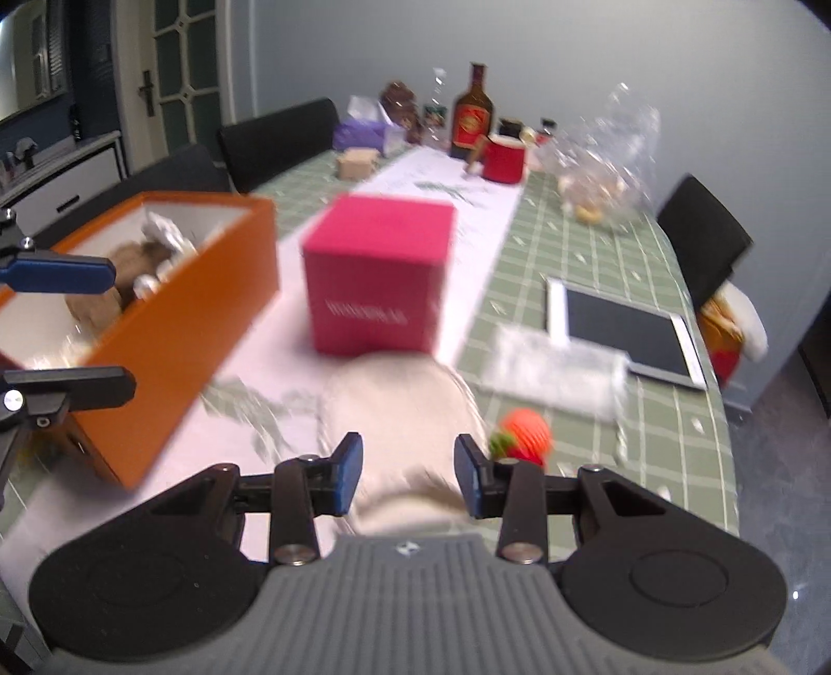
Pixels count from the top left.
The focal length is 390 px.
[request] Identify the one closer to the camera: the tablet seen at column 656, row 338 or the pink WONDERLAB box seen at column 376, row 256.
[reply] The pink WONDERLAB box
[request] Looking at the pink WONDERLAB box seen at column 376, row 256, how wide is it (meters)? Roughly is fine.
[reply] 0.11 m
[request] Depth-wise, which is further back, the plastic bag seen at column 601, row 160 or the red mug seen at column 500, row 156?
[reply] The red mug
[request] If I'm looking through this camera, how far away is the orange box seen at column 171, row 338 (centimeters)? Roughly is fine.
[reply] 26 cm
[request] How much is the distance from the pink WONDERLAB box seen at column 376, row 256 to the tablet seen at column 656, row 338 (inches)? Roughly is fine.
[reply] 14 in
